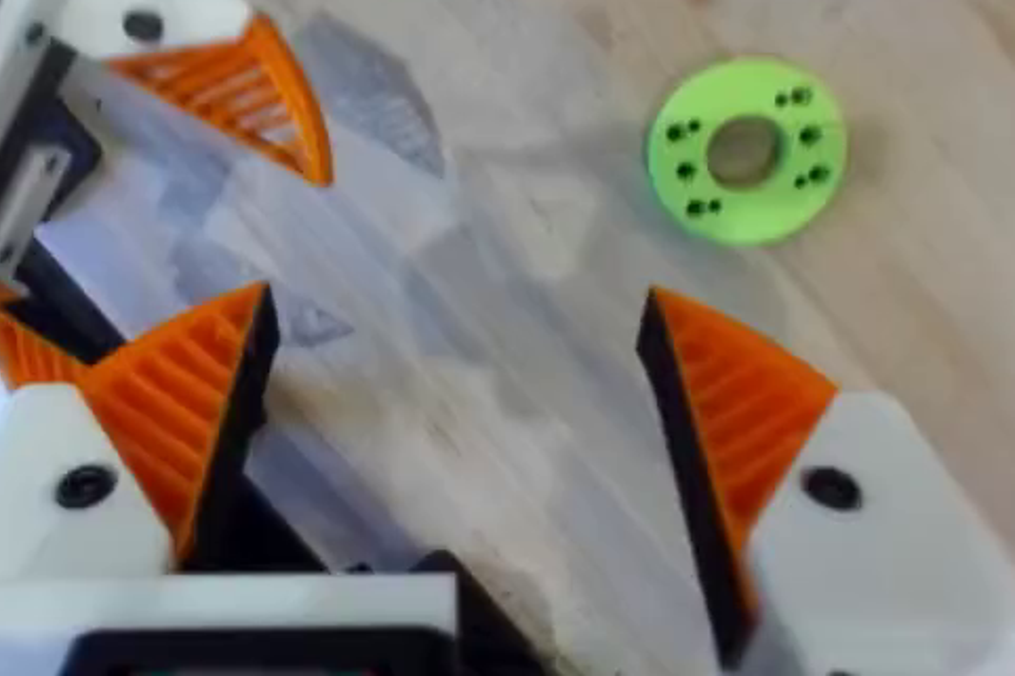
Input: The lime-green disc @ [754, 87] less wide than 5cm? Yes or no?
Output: No.
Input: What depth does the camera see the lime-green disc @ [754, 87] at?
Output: Depth: 356mm.
